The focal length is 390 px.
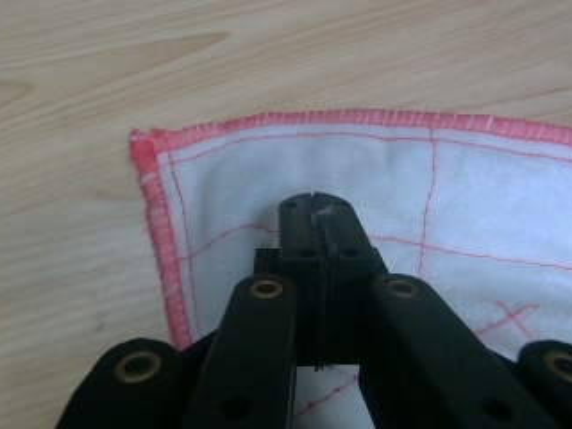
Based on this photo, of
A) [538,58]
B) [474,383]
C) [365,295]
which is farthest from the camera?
[538,58]

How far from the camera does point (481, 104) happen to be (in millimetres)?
133

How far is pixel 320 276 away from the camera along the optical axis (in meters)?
0.079

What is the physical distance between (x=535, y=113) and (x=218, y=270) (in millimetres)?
117

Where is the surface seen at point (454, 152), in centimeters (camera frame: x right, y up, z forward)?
(5.4, 2.0, 12.6)

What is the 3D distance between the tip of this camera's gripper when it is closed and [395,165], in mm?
37

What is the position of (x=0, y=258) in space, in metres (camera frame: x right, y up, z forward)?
(-0.084, -0.013, 0.112)

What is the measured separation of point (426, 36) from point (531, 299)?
9.8 cm

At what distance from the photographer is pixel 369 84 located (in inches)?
5.36

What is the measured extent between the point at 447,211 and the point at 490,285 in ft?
0.078

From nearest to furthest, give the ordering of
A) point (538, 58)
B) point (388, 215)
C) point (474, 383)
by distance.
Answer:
point (474, 383) < point (388, 215) < point (538, 58)

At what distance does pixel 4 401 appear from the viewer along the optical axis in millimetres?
97

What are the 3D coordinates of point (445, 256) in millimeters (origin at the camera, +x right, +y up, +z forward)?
(44, -12, 109)

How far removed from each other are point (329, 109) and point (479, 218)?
0.059 m

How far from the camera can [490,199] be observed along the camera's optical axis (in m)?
0.120

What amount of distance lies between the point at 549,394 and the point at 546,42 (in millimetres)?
139

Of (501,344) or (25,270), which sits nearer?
(501,344)

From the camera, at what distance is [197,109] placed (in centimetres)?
13.2

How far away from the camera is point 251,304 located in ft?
0.225

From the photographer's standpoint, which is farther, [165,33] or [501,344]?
[165,33]

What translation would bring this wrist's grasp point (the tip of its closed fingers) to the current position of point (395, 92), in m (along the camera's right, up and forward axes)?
(0.032, 0.050, 0.021)

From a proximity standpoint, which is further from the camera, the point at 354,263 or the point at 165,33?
the point at 165,33

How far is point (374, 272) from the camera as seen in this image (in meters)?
0.079

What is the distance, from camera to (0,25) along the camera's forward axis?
146mm

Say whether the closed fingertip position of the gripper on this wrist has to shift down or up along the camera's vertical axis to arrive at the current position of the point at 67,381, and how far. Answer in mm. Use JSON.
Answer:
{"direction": "down", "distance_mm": 36}

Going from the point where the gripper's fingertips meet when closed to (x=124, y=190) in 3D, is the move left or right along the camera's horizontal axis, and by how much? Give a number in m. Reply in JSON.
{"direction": "left", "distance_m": 0.057}

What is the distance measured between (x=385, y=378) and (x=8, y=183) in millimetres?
125
